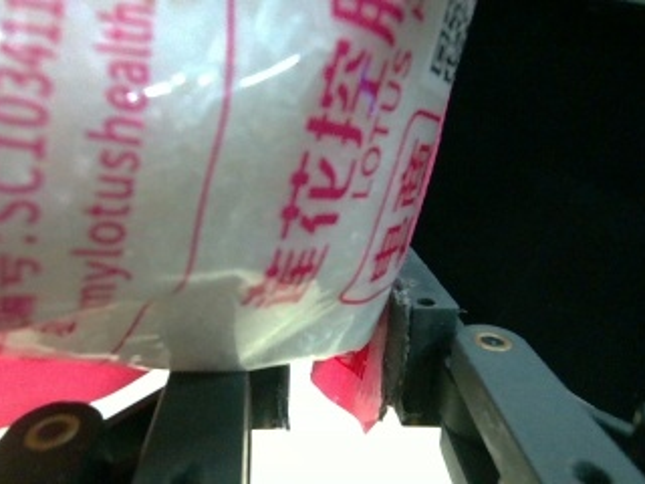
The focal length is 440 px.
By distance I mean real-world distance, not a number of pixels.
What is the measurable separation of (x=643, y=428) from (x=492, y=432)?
19 millimetres

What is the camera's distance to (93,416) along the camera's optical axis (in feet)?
0.188

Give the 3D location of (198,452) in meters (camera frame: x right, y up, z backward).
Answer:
(-0.015, -0.025, -0.051)

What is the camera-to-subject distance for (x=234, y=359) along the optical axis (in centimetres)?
6.5

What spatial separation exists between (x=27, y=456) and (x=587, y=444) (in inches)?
2.65

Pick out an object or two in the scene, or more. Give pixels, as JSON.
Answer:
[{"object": "pink-printed plastic bag", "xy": [144, 182]}]

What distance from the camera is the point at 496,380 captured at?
0.065 meters

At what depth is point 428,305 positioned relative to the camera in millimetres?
79

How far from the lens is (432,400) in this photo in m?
0.082

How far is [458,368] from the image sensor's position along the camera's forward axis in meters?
0.073

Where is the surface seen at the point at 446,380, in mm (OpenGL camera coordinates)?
(21, -24, -78)

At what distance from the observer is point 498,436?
0.060m

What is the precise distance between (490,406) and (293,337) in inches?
1.17

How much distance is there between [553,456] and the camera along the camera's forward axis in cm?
5.2
